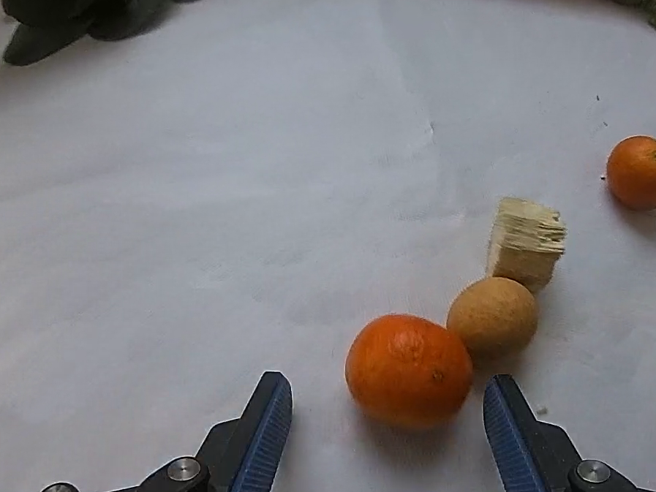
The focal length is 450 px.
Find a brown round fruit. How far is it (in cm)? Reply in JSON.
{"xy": [492, 320], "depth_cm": 12.4}
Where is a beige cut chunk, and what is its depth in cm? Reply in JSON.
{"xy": [527, 243], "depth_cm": 13.0}
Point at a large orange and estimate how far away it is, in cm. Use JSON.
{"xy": [410, 371], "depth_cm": 10.8}
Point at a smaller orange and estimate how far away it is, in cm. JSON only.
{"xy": [642, 172], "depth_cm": 15.8}
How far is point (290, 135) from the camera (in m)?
0.171
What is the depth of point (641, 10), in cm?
27.5
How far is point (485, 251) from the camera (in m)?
0.159
